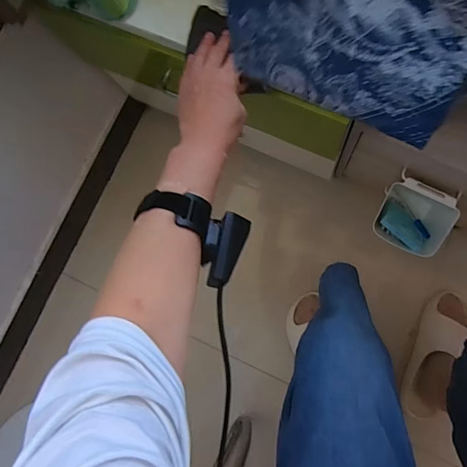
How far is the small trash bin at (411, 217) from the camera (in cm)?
71.7
